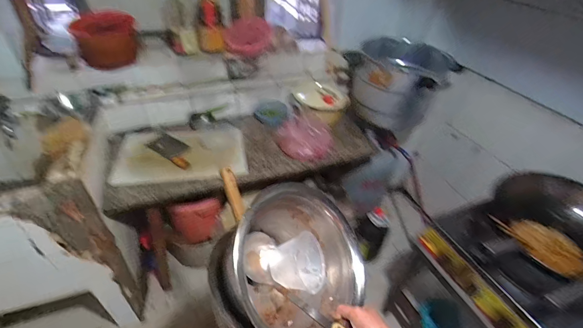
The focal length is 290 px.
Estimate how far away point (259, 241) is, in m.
0.53
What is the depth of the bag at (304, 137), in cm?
118.5
